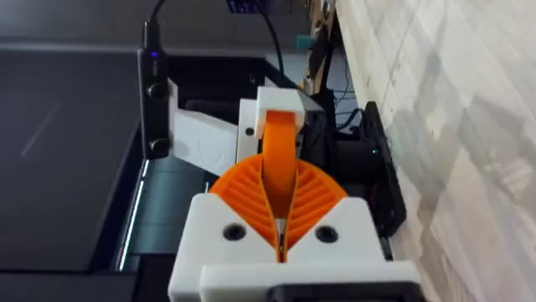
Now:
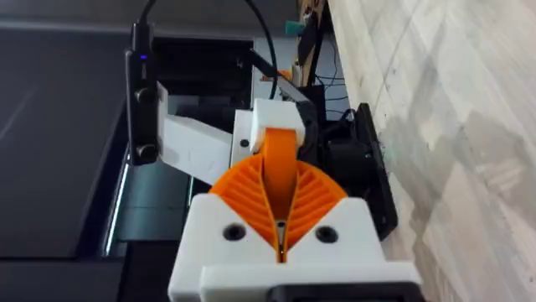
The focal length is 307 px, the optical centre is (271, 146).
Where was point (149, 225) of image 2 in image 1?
[163, 239]
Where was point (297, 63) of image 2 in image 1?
[309, 76]
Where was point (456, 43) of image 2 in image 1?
[456, 28]
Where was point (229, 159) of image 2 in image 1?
[235, 150]
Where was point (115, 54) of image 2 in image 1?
[132, 72]
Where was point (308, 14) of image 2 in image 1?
[318, 28]
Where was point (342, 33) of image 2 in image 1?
[349, 36]
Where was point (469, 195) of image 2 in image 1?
[475, 176]
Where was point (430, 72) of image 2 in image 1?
[433, 61]
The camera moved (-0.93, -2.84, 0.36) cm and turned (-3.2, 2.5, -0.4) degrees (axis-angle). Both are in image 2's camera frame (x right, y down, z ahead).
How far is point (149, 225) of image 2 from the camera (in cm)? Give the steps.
In image 1: (163, 239)
Lens distortion: small
With the camera's turn undone = (163, 239) rotated by (3.2, -2.5, 0.4) degrees = (149, 221)
Parallax in y = 221 - 225 = -4 px, too small to triangulate
Estimated depth ≈ 275.9 cm
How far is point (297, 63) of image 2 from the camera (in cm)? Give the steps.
In image 1: (309, 76)
Lens distortion: small
With the camera's turn undone = (309, 76) rotated by (3.2, -2.5, 0.4) degrees = (296, 58)
Parallax in y = 58 - 63 = -5 px, too small to triangulate
Estimated depth ≈ 187.2 cm
